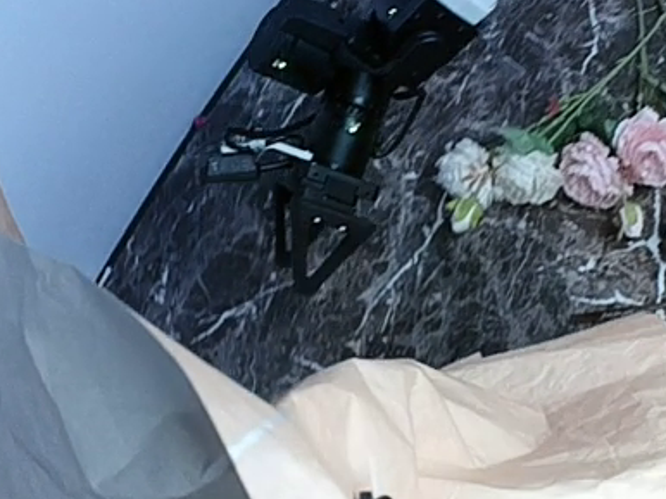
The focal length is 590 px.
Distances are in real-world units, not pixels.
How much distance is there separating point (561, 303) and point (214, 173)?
0.324 m

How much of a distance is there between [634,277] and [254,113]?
20.36 inches

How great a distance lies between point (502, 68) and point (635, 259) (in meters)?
0.297

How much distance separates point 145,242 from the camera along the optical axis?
0.713 meters

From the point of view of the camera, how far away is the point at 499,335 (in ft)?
1.690

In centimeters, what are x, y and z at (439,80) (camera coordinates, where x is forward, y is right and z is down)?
(69.6, 13.0, -20.6)

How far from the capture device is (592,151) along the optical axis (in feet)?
1.678

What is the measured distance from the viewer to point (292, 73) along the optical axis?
44.9cm

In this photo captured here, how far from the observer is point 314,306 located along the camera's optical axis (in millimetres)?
592

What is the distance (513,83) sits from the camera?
2.157 feet

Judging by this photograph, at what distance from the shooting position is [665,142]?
49.0 centimetres

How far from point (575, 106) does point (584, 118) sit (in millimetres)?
16

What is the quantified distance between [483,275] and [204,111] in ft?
1.603

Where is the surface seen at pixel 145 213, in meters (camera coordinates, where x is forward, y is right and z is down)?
(0.742, -0.243, -0.045)

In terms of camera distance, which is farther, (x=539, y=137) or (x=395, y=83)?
(x=539, y=137)

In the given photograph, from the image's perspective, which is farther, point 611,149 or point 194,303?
point 194,303

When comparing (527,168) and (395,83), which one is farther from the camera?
(527,168)

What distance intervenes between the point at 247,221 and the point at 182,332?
148mm

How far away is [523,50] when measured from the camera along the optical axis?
0.677 m

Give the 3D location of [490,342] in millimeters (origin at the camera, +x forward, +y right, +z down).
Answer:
(514, 141, 84)

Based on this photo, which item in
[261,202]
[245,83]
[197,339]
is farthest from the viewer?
[245,83]

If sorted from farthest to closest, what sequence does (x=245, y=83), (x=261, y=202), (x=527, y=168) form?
(x=245, y=83) → (x=261, y=202) → (x=527, y=168)

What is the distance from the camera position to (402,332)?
549 millimetres
